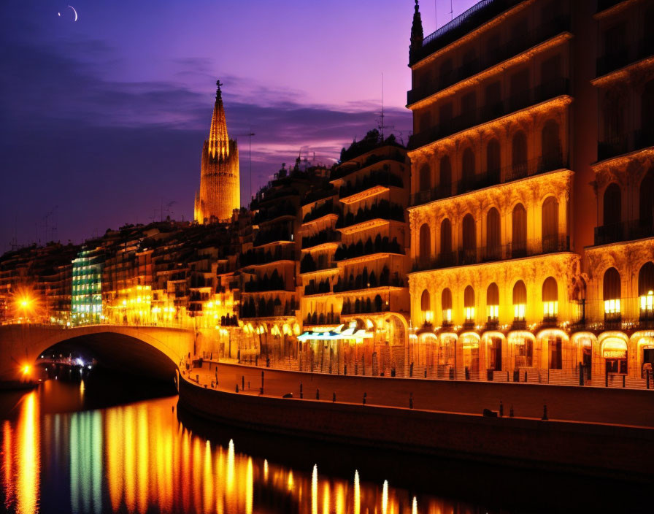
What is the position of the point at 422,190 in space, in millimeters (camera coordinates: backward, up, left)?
(-59781, 4790, -6832)

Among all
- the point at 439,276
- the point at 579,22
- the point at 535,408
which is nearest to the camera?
the point at 535,408

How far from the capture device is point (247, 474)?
40844 mm

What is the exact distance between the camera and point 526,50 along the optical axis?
49438 mm

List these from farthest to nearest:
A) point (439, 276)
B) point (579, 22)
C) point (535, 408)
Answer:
point (439, 276) > point (579, 22) > point (535, 408)

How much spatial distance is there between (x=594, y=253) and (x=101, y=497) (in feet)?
91.7

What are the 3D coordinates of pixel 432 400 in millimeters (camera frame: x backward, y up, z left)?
(-43469, -7480, -5501)

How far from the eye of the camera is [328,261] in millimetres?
79938

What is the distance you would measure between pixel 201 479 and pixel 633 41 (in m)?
31.3

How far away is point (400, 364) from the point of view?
188 ft

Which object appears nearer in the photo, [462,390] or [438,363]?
[462,390]

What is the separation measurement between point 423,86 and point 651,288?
24.6 m

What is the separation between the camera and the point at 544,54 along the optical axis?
160 ft

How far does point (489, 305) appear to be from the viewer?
52031mm

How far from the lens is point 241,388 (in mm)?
56750

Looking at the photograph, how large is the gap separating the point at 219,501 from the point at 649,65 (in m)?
29.8

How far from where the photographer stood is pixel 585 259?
149ft

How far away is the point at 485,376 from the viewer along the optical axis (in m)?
46.1

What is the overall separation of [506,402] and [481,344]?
12020 mm

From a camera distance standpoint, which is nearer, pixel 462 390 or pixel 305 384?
pixel 462 390

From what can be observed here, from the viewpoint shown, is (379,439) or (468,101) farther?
(468,101)

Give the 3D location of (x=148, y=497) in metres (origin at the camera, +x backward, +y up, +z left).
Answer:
(-38.38, -11.07, 8.22)

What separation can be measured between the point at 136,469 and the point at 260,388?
9971mm
